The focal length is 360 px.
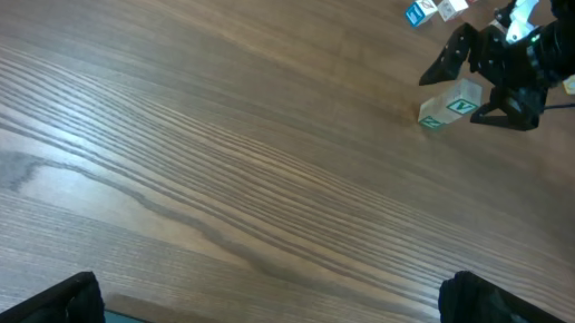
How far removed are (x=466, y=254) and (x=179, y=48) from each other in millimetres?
475

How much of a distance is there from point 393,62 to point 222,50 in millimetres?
260

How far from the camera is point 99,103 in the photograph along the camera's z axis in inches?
16.48

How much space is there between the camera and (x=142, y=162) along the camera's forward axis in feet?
1.360

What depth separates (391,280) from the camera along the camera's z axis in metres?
0.462

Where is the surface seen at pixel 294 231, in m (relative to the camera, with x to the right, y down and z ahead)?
(0.009, 0.085, 0.444)

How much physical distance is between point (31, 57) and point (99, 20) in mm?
91

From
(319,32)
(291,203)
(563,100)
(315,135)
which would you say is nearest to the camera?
(291,203)

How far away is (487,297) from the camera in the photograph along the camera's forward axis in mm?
80

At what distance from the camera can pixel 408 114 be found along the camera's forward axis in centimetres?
53.7

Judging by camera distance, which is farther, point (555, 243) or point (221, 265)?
point (555, 243)

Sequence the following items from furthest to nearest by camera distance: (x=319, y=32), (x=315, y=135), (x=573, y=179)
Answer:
(x=573, y=179) → (x=319, y=32) → (x=315, y=135)

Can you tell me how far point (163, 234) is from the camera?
401 millimetres

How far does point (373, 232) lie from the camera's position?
47.2 cm

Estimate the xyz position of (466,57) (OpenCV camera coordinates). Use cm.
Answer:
(20.6, -12.0, 42.0)

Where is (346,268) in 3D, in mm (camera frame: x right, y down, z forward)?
(72, 133, 449)

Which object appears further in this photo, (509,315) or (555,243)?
(555,243)

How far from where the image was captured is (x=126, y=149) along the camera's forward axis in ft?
1.357

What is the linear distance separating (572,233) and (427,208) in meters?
0.258

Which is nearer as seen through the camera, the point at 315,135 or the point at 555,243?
the point at 315,135

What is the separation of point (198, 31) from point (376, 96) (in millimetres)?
264

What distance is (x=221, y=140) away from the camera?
0.448m

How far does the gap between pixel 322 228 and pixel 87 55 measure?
0.358 meters
